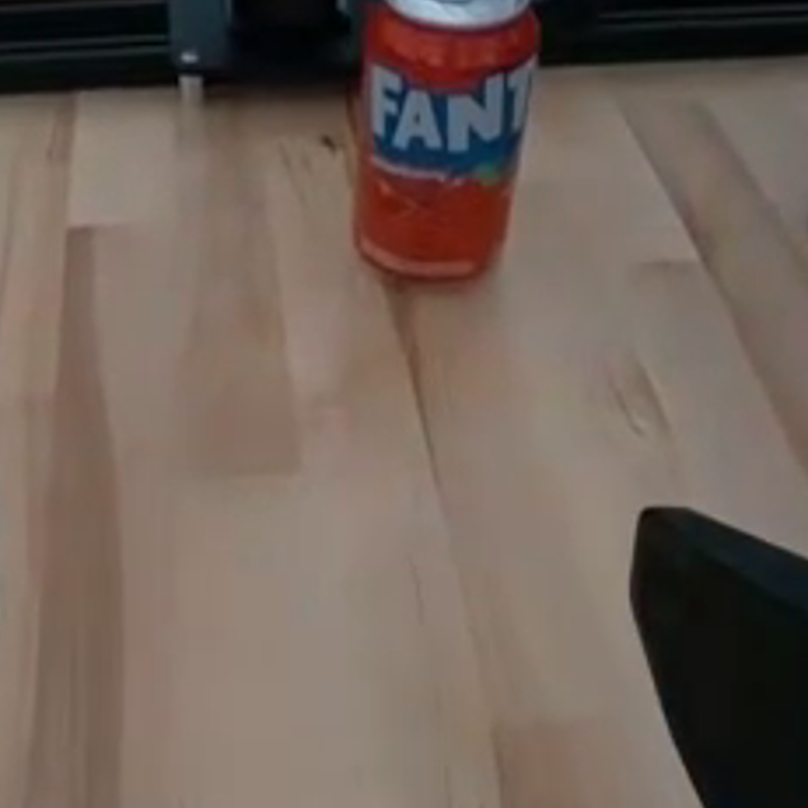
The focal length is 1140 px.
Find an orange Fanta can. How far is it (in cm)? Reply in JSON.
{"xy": [445, 120], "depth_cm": 41.9}
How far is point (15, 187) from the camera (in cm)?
54.3
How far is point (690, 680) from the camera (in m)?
0.098
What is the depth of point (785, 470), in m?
0.409
